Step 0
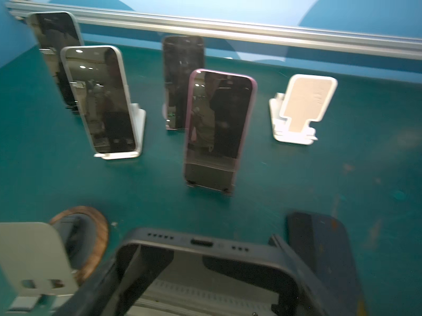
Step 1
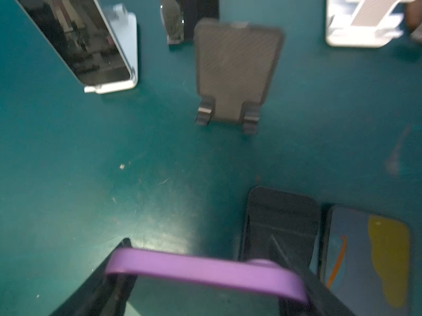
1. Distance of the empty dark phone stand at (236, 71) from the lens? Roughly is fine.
154mm
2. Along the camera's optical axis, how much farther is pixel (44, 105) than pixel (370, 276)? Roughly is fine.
54mm
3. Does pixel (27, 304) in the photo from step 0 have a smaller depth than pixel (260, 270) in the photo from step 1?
no
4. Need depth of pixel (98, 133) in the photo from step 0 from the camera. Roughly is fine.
262mm
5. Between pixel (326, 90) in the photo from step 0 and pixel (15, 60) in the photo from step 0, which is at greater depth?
pixel (15, 60) in the photo from step 0
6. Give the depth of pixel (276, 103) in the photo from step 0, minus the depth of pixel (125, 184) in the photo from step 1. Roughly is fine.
160mm
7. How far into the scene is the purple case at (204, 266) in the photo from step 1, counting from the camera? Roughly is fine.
64mm
